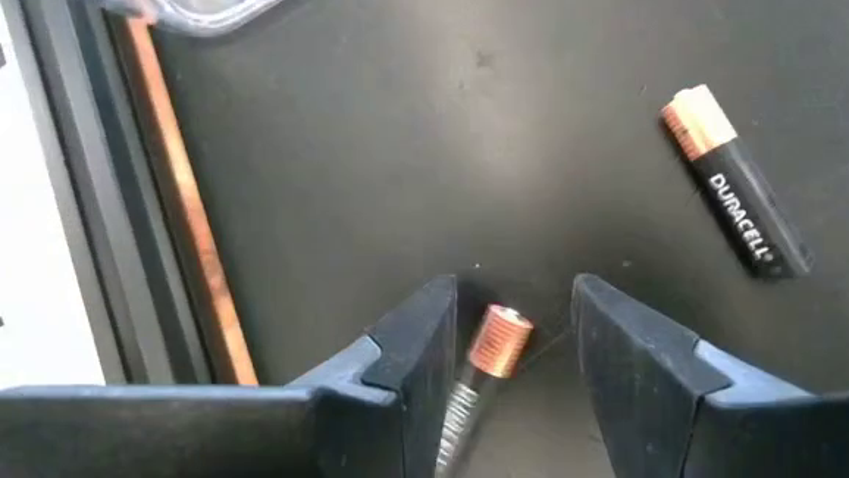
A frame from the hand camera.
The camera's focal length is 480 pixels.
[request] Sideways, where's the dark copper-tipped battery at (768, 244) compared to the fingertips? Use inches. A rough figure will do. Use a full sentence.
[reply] The left-right offset of the dark copper-tipped battery at (768, 244) with respect to the end effector is 2 inches to the right.
